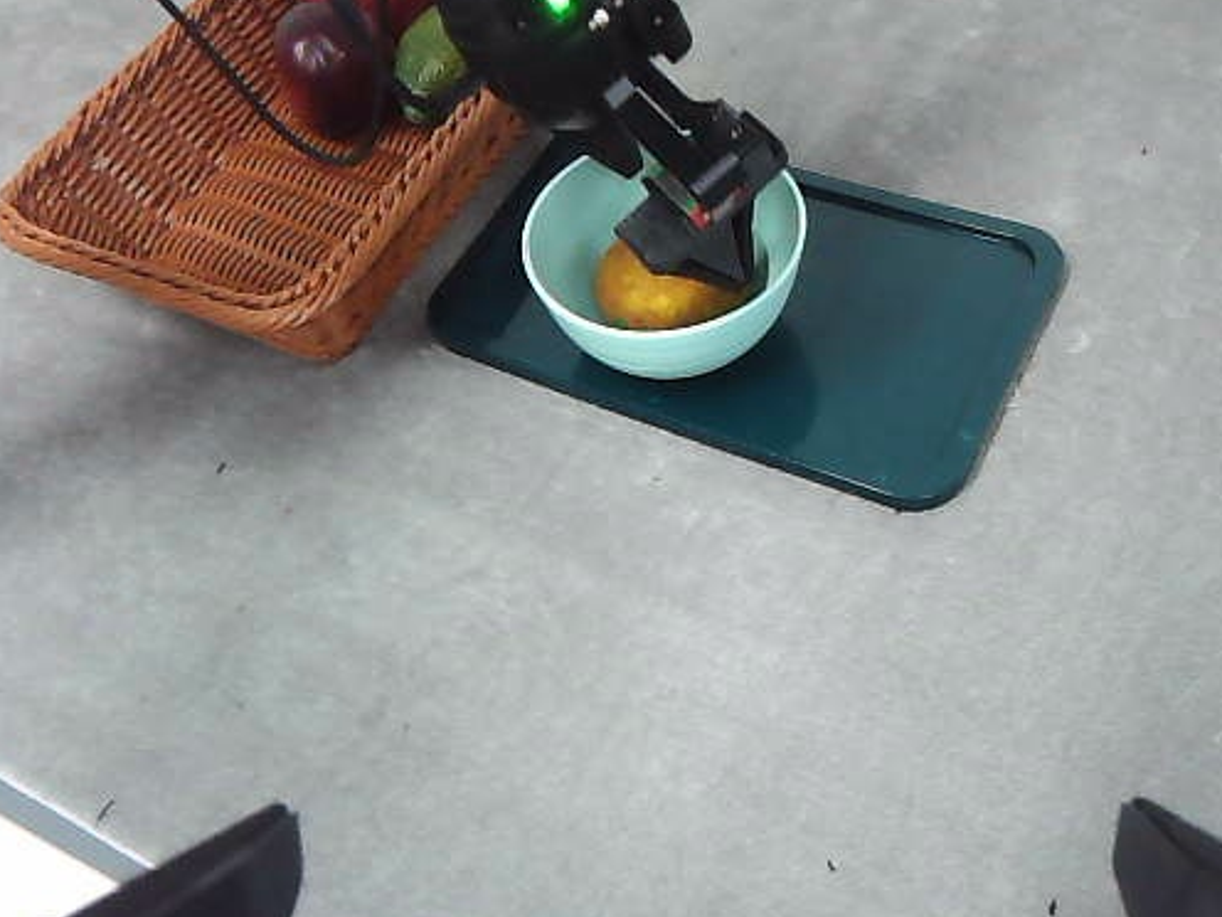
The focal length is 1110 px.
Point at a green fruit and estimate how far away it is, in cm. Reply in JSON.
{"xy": [432, 67], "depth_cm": 54.3}
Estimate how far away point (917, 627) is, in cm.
42.9
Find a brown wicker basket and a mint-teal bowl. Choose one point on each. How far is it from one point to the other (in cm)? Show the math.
Brown wicker basket: at (163, 193), depth ≈ 57.2 cm
Mint-teal bowl: at (570, 228), depth ≈ 48.8 cm
Gap across the image ≈ 22.3 cm
Depth gap = 57.2 - 48.8 = 8.4 cm
Total distance = √(gap across the image² + depth gap²) = √(22.3² + 8.4²) = 23.8 cm
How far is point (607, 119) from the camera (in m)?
0.405
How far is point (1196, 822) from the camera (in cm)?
38.2
